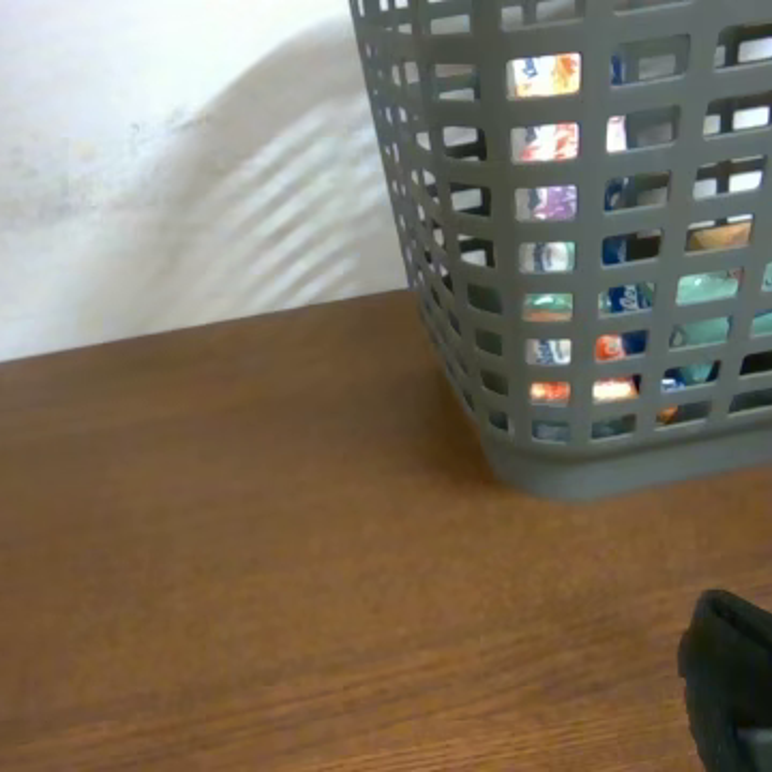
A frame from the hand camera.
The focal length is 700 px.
distance camera the basket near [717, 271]
Use cm. A rough figure will do.
28
The basket: left or right of the hand?
right
